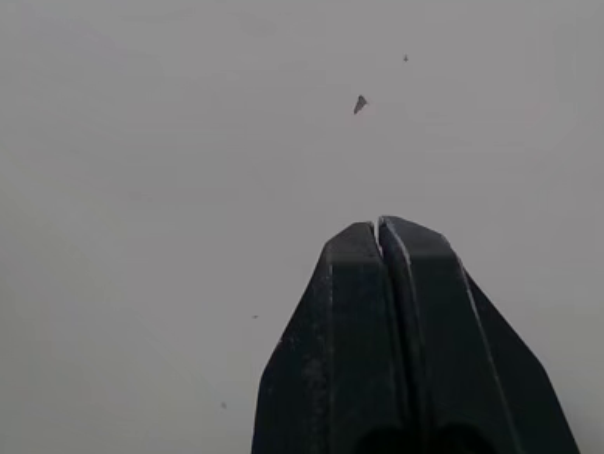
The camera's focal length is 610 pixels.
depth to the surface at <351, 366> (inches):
2.5
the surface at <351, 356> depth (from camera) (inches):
2.6
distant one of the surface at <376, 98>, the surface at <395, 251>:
surface at <376, 98>
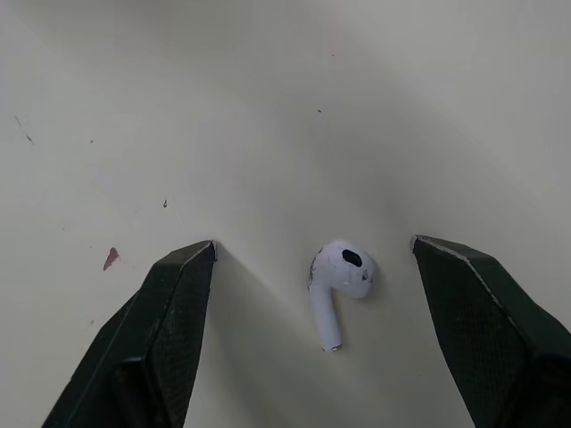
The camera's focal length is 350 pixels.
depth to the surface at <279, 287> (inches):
4.0
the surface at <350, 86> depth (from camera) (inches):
4.4
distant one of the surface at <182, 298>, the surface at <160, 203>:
surface at <160, 203>
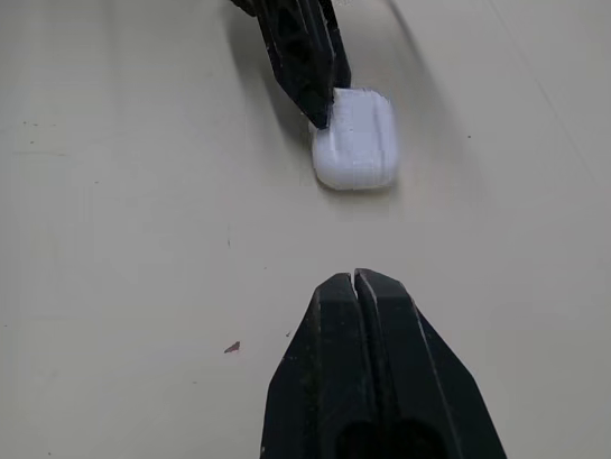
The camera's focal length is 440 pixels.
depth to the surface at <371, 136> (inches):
8.7
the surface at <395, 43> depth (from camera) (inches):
11.3
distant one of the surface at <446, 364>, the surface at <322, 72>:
surface at <322, 72>
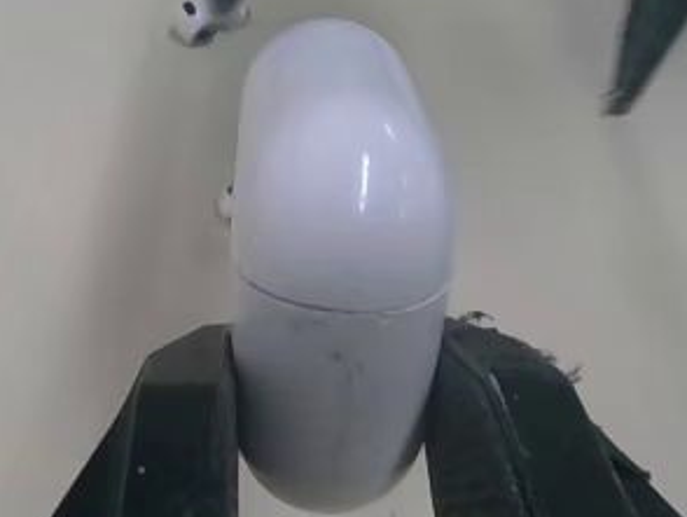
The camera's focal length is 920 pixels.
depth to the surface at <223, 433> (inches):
2.8
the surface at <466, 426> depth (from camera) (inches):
3.0
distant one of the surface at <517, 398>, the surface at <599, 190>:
surface at <599, 190>
